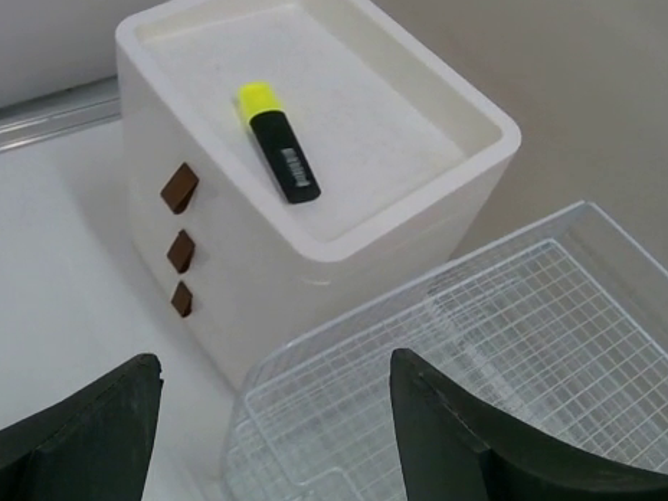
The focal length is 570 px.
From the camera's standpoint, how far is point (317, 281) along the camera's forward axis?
0.357 m

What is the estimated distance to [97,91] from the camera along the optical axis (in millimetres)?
782

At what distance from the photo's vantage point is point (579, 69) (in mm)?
470

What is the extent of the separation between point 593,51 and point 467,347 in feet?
1.044

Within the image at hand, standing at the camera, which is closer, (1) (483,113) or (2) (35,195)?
(1) (483,113)

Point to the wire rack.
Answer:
(523, 373)

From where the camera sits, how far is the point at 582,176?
50.0 cm

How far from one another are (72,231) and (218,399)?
0.256m

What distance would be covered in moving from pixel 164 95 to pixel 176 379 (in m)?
0.274

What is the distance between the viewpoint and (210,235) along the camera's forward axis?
42.8cm

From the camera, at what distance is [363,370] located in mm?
583

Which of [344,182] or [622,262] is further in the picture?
[622,262]

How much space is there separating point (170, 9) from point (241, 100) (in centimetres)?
11.2

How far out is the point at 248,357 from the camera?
0.474m

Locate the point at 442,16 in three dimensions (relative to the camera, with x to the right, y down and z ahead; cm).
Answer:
(10.1, -21.9, 55.8)

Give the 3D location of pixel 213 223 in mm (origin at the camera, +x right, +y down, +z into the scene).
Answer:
(-89, -19, 416)

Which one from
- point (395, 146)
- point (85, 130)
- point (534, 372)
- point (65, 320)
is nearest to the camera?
point (395, 146)

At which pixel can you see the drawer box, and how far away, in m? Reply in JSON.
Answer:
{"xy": [264, 271], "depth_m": 0.384}

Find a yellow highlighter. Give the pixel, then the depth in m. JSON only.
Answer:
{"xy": [280, 151], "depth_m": 0.386}

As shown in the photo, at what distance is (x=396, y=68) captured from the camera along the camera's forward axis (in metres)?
0.469
